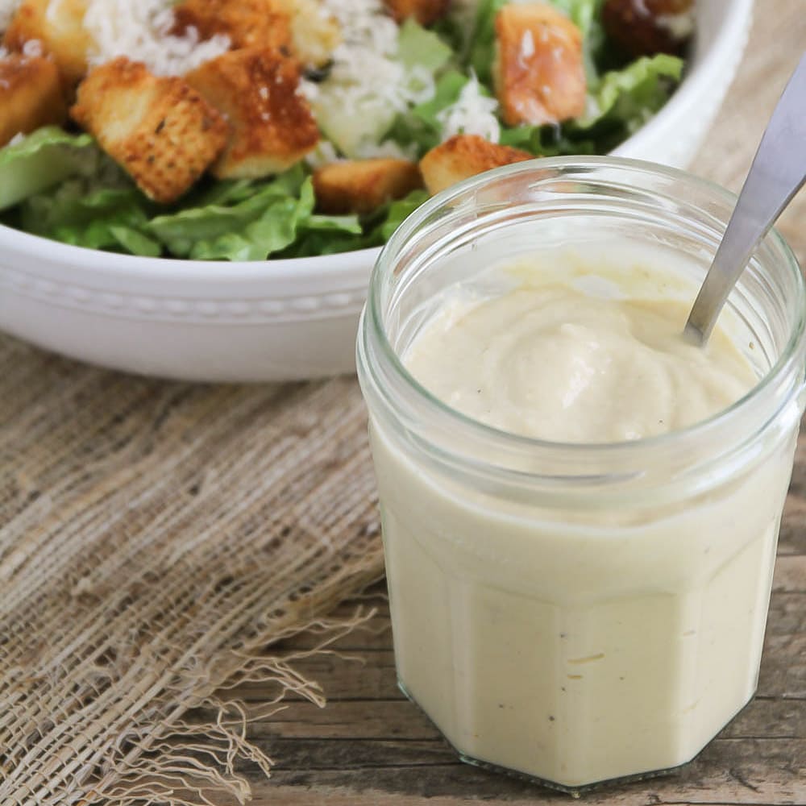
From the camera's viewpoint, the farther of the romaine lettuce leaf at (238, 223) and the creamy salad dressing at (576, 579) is the romaine lettuce leaf.
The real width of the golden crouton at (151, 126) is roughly 2 centimetres.
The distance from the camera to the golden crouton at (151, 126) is 42 centimetres.
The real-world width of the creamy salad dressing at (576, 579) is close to 7 centimetres.
